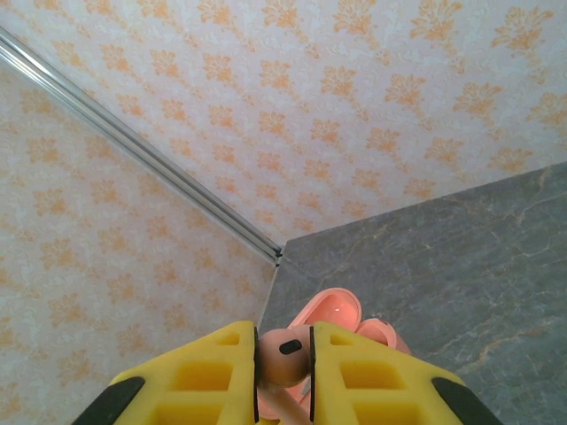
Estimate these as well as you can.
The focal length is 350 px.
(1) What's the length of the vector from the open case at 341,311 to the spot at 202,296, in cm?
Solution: roughly 67 cm
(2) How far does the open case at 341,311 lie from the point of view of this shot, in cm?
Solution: roughly 15 cm
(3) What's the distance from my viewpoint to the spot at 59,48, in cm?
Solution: roughly 59 cm
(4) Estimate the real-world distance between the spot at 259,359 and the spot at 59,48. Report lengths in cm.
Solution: roughly 72 cm
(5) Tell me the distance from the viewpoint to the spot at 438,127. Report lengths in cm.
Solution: roughly 51 cm
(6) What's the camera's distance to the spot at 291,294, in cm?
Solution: roughly 75 cm
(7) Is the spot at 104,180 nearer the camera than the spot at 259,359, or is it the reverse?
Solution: the spot at 259,359
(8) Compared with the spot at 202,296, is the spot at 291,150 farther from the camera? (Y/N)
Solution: N
